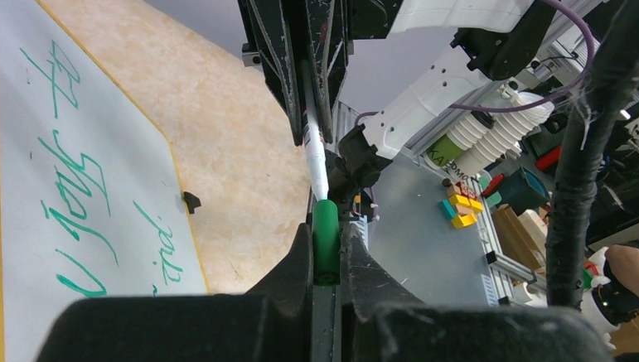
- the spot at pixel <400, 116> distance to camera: 21.6 inches
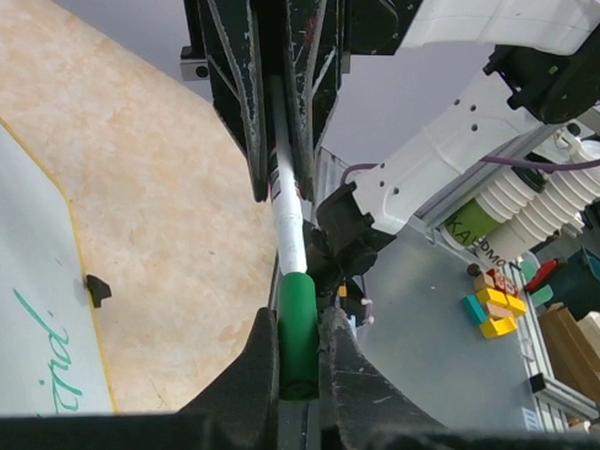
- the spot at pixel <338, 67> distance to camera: 9.8 inches
